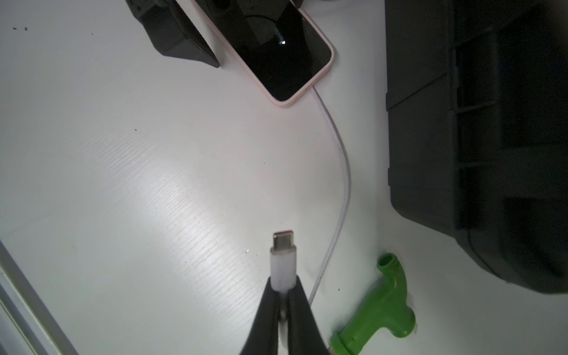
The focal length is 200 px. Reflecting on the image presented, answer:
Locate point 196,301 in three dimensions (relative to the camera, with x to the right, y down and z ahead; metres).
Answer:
(-0.082, 0.115, 0.192)

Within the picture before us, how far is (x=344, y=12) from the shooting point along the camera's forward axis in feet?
0.67

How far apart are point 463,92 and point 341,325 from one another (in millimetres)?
201

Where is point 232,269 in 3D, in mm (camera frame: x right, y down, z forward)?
(-48, 86, 194)

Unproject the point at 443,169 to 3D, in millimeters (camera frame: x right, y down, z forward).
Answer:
(94, -3, 115)

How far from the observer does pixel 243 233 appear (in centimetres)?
19.5

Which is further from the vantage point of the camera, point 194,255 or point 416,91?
point 194,255

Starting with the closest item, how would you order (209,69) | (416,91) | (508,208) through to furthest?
(508,208)
(416,91)
(209,69)

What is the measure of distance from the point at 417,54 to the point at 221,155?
179 mm

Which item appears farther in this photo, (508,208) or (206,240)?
(206,240)

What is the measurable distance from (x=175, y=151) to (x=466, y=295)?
318 millimetres

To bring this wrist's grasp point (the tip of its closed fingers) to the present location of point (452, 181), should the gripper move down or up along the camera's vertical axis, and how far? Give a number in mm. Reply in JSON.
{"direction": "up", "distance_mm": 47}

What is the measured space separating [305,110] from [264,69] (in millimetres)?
54

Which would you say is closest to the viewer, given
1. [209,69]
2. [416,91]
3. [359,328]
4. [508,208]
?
[508,208]

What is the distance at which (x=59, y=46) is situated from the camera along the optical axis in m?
0.20

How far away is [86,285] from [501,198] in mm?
315

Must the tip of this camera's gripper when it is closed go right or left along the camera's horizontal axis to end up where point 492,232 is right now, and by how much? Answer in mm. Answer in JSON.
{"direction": "right", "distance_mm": 95}

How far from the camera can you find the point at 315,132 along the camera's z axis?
0.20 metres

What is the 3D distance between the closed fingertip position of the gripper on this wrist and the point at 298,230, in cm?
10.2

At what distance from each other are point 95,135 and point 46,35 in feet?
0.35

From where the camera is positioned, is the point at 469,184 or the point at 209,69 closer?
the point at 469,184

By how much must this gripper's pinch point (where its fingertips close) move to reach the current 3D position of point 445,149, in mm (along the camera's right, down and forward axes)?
(93, -64, 18)

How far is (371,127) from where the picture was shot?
0.662 ft

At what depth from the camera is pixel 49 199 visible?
0.637 feet

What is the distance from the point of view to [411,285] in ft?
0.64

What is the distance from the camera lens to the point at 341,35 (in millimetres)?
204

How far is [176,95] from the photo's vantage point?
19.9 cm
